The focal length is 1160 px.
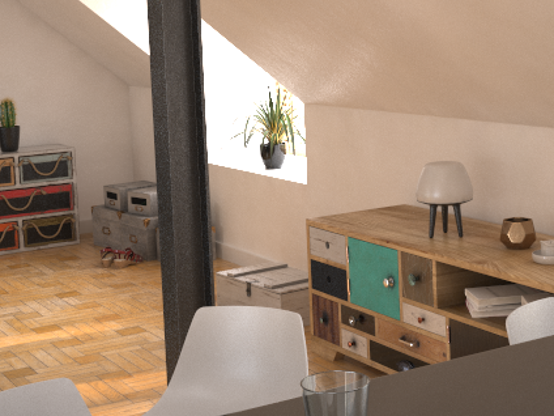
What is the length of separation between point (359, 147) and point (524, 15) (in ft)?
7.30

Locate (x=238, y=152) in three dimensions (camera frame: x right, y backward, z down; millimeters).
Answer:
(-263, -8009, -385)

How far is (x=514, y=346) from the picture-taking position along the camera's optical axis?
7.65 ft

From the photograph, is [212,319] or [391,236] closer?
[212,319]

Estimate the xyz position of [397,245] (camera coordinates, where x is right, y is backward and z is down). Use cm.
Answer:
(50, -478, 15)

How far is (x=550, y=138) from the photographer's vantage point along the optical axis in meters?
4.73

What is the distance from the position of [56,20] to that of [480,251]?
463cm

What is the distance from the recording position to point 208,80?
783cm

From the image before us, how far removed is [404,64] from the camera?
504 centimetres

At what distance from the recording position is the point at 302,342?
9.34ft

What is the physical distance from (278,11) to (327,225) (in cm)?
102

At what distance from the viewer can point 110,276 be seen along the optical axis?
24.2 feet

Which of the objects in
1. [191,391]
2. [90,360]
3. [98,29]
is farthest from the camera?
[98,29]

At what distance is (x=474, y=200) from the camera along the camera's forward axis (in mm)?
5247

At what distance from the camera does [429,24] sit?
447cm

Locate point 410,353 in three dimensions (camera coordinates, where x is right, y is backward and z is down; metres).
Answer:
(0.55, -4.79, 0.60)

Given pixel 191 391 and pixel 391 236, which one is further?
pixel 391 236

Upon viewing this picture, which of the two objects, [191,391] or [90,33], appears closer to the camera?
[191,391]

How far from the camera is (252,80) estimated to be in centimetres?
799

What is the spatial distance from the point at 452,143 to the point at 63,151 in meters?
3.80

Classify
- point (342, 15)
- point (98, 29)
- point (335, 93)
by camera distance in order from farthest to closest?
point (98, 29), point (335, 93), point (342, 15)

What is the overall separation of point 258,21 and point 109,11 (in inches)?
81.3

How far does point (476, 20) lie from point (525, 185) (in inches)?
39.5
